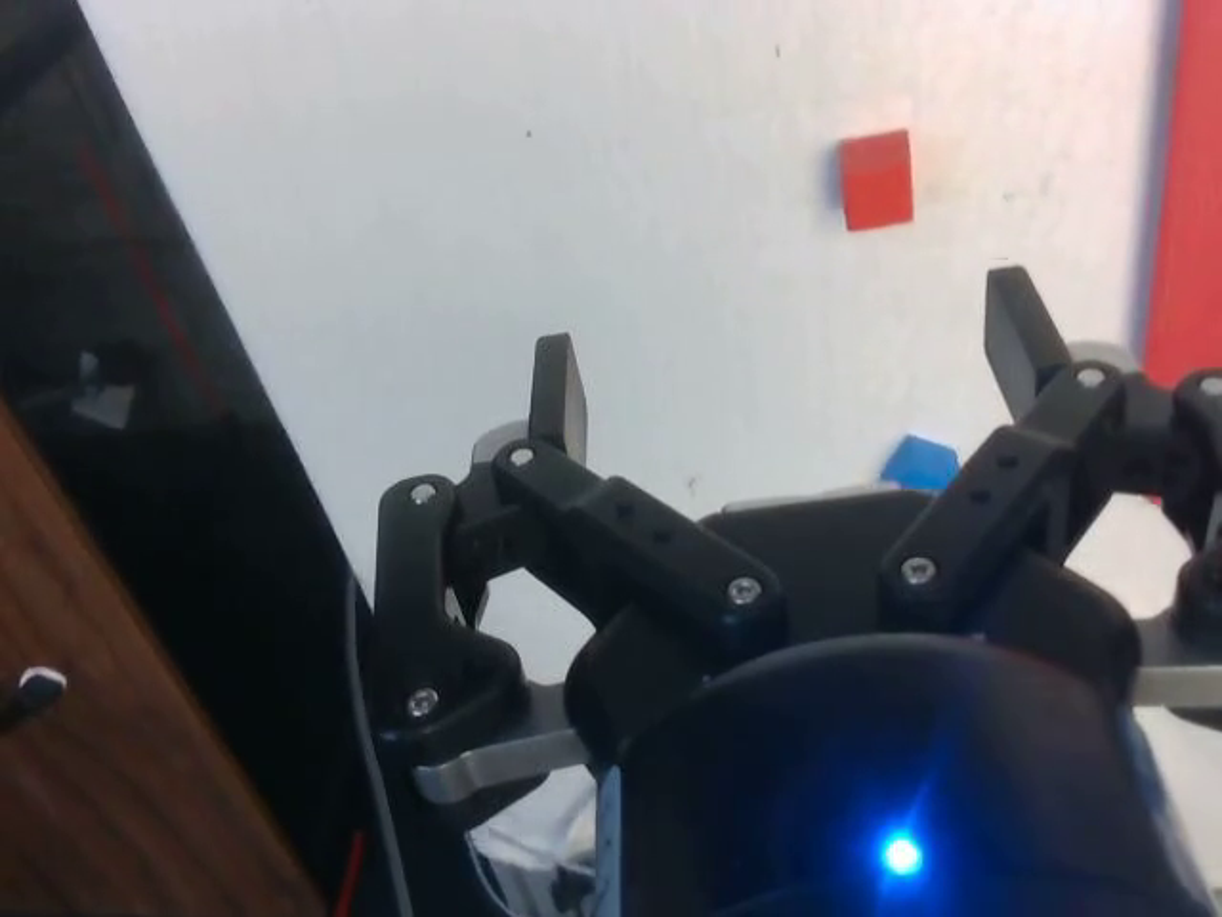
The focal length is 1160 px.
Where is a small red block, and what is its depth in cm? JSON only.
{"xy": [875, 163], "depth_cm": 49.2}
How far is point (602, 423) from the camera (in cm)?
63.9
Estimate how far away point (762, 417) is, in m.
0.625
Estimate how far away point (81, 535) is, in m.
0.820
